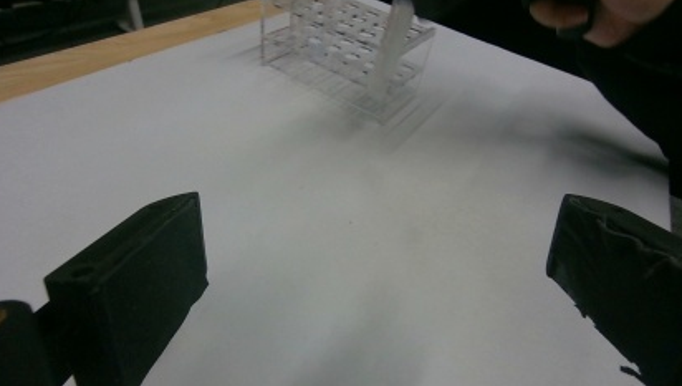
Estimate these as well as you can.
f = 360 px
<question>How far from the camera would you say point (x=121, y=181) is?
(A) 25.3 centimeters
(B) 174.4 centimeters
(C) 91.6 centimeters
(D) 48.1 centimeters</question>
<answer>(A) 25.3 centimeters</answer>
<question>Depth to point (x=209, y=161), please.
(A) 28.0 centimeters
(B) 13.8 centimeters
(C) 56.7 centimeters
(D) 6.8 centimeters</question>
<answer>(A) 28.0 centimeters</answer>
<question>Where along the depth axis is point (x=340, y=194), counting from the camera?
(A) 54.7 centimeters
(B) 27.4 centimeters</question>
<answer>(B) 27.4 centimeters</answer>
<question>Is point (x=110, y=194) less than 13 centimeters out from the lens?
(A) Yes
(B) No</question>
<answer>(B) No</answer>
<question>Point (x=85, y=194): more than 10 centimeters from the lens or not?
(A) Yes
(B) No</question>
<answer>(A) Yes</answer>
